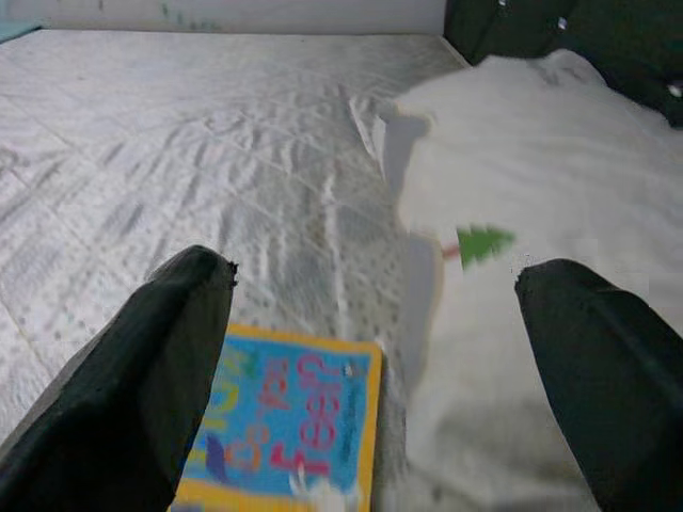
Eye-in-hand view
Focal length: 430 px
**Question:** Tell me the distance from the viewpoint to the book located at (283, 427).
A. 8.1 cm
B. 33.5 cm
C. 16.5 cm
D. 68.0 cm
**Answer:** B

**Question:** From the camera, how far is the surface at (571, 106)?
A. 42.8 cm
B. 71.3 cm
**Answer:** A

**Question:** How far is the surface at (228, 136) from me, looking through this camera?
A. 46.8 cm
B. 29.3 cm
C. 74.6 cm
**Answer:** C

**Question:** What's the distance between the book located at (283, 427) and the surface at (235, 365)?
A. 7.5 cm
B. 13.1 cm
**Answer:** A

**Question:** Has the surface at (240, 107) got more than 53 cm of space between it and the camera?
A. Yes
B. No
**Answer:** A

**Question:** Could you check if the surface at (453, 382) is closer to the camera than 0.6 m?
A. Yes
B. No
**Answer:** A

